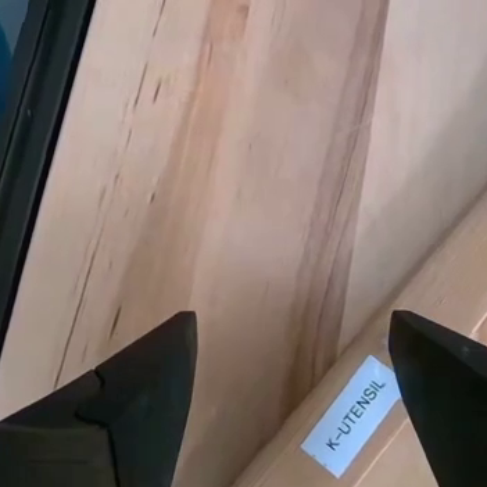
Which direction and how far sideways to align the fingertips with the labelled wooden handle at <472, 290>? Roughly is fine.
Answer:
Right by 0.05 m
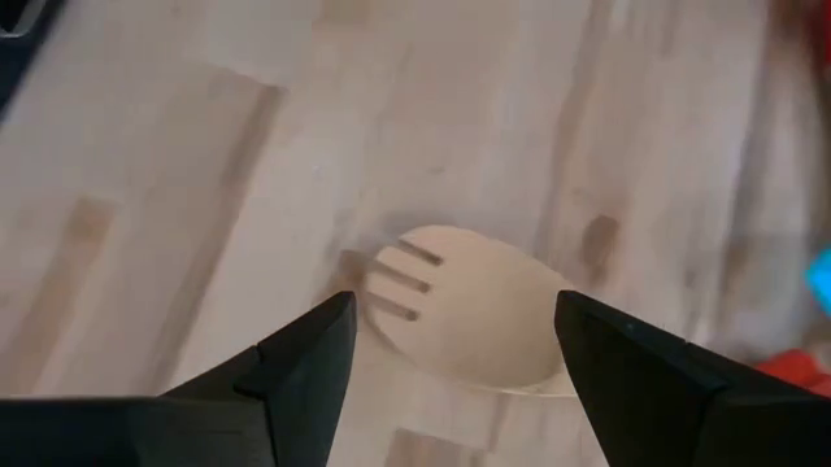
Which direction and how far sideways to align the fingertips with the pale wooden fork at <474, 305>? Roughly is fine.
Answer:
Right by 0.01 m
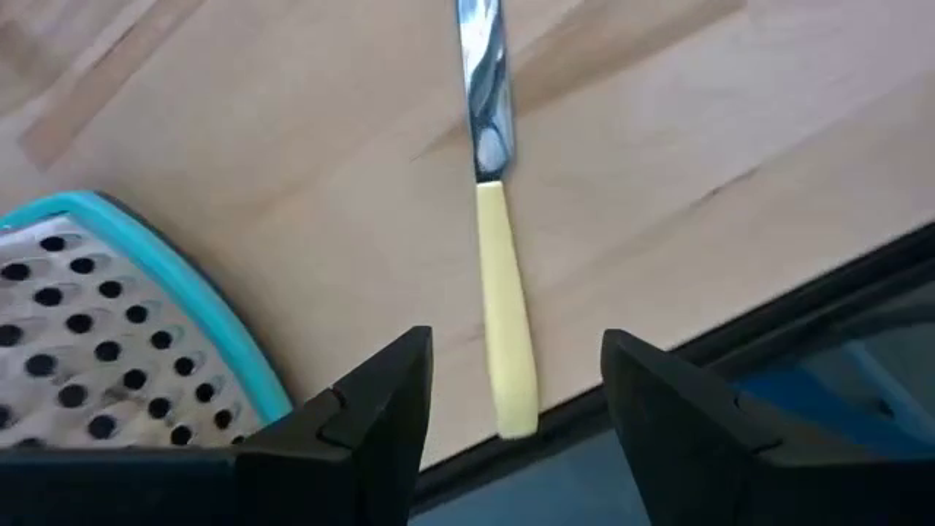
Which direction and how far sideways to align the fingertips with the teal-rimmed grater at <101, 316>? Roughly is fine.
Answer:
Left by 0.14 m
